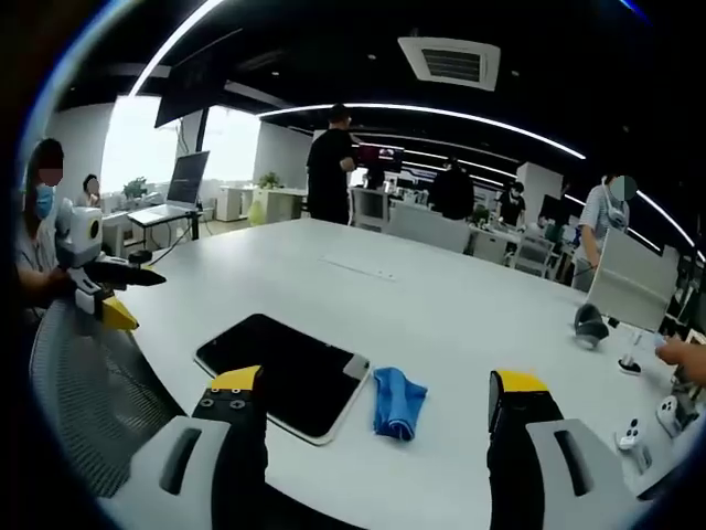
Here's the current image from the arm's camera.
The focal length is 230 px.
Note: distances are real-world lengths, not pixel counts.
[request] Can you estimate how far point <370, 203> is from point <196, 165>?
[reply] 69 inches
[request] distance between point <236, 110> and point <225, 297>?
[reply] 223 inches
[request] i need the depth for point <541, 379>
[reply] 12 inches
